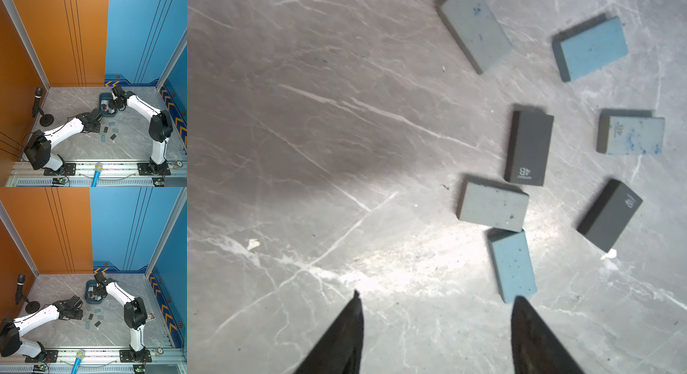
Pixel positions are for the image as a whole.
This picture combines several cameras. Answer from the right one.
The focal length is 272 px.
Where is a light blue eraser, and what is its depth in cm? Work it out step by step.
Location: (513, 266)
Endpoints: (494, 268), (531, 260)
Span in pixels = sqrt((531 - 494)^2 + (268 - 260)^2) = 38 px
Real span: about 2.6 cm
Depth = focal length * real span / span in pixels = 272 * 2.6 / 38 = 18.6 cm
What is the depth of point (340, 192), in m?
0.17
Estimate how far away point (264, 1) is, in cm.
15.1
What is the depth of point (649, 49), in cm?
19.3
